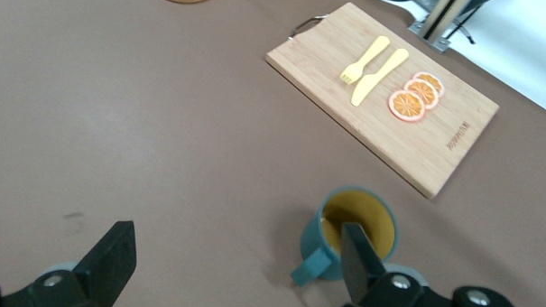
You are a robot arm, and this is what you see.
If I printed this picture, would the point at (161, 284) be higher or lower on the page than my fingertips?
lower
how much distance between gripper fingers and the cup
25.7 cm
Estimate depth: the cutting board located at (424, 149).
51.4 cm
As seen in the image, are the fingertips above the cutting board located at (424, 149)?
no
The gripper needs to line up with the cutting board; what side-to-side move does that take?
25.3 cm right
